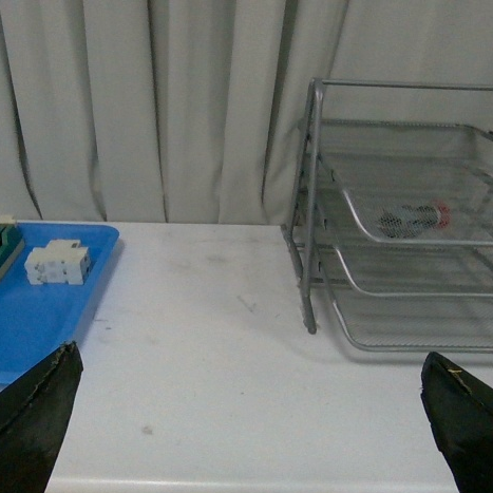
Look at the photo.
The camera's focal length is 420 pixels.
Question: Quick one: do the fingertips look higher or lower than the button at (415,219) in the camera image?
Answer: Lower.

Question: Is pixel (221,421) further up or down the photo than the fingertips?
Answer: Down.

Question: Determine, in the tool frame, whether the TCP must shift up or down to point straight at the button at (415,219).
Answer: Down.

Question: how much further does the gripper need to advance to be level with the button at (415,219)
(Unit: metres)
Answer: Approx. 0.30 metres.

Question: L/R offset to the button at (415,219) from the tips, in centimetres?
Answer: Right 20 centimetres.

